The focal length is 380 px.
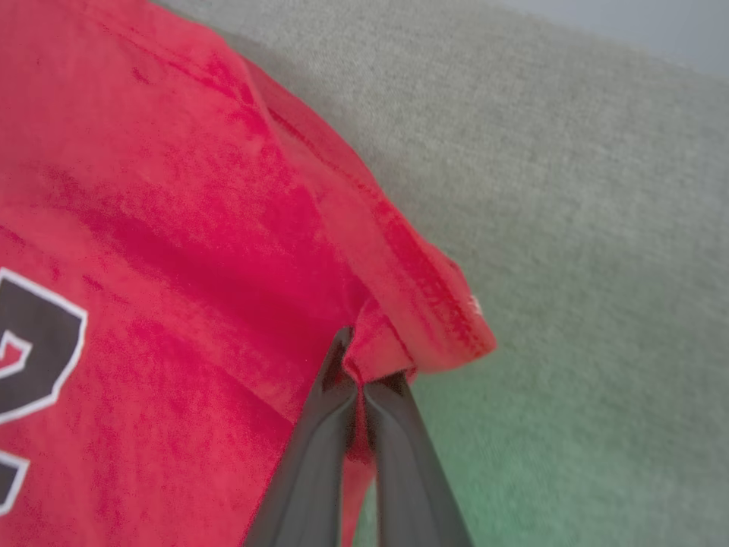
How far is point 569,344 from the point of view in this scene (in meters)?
0.12

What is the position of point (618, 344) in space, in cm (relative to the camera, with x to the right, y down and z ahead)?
(8.4, 2.4, 12.3)

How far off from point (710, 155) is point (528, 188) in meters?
0.07

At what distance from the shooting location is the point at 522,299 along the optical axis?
0.13 meters

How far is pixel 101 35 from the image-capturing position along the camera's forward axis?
16.2 cm

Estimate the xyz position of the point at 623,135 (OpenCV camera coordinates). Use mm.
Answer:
(98, -52, 140)

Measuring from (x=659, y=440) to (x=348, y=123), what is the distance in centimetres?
15.4

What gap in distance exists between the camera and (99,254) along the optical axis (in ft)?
0.46

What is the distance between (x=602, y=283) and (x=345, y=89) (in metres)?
0.12

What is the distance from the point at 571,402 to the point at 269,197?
122 millimetres

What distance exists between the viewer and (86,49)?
161mm

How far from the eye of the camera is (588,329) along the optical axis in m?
0.12

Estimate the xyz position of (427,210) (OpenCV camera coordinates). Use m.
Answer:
(0.023, -0.022, 0.134)

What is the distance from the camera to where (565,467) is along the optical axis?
11.9 cm

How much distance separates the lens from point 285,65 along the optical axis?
0.15 m

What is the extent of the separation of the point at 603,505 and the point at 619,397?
0.113ft

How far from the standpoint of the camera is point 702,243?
0.425 feet

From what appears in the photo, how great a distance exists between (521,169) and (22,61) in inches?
8.87
